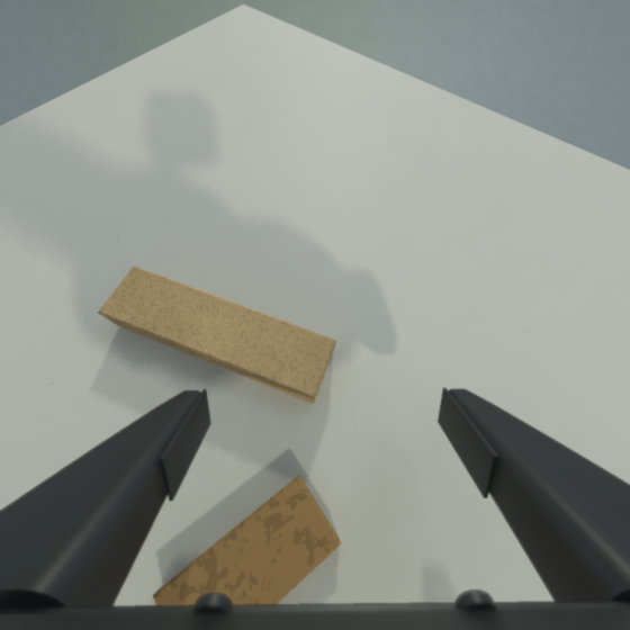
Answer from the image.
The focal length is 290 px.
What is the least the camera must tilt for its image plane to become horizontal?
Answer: 25 deg
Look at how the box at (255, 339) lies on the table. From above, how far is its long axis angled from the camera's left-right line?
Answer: 21 deg
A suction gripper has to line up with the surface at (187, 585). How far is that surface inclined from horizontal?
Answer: 0 deg
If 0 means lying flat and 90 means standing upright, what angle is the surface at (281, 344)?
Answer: 0 deg
